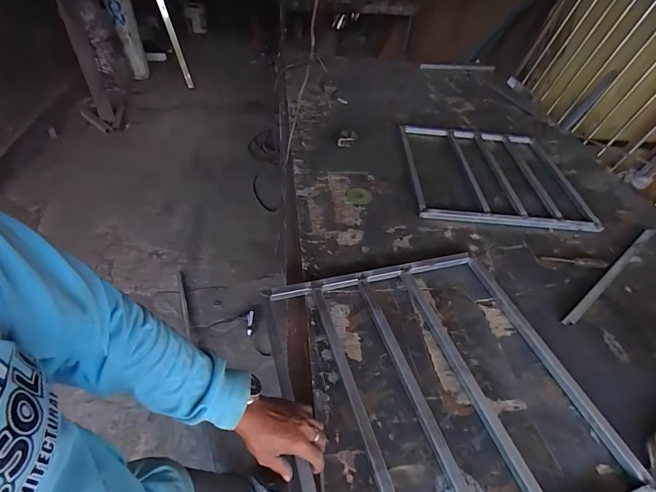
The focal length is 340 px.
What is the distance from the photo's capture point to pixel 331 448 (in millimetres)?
569

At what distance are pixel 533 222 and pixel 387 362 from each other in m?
0.65

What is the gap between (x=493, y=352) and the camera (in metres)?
0.72

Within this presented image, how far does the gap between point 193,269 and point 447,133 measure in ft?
4.47

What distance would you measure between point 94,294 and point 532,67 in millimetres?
2436

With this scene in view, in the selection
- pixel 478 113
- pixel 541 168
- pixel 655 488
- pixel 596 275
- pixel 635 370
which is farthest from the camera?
pixel 478 113

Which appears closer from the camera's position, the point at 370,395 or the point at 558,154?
the point at 370,395

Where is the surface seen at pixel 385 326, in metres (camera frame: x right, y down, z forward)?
(0.124, 0.173, 0.735)

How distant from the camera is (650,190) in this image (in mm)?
1401

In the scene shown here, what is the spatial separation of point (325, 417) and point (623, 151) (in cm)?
170.7

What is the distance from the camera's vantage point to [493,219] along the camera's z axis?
1.00 meters

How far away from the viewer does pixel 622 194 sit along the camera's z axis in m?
1.15

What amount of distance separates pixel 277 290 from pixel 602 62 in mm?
1935

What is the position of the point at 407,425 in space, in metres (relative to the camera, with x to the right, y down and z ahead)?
(0.140, 0.316, 0.606)

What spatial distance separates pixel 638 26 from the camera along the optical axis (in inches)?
59.09

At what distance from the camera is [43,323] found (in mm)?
258

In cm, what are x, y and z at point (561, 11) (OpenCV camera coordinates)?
(125.6, -126.4, 185.0)

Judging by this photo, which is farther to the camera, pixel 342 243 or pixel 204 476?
pixel 342 243

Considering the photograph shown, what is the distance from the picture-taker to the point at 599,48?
1.64m

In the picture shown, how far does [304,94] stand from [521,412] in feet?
4.67

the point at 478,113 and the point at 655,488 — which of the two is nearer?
the point at 655,488

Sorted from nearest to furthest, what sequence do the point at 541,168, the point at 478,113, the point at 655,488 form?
the point at 655,488 < the point at 541,168 < the point at 478,113

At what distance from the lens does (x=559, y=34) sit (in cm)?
186.5
